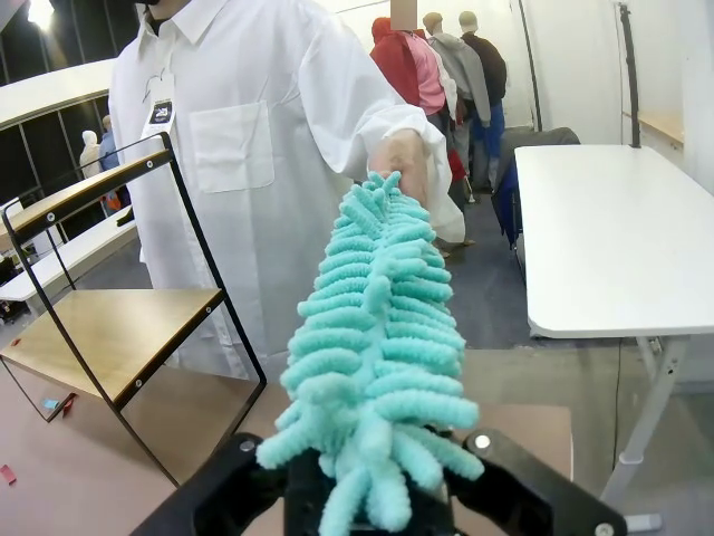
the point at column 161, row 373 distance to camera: 62.4 centimeters.
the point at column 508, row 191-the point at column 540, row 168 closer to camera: The point at column 540, row 168.
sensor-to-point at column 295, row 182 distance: 63.4 centimeters.
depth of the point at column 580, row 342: 155.1 centimeters.
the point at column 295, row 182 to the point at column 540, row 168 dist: 88.6 centimeters.
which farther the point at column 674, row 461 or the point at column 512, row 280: The point at column 512, row 280.
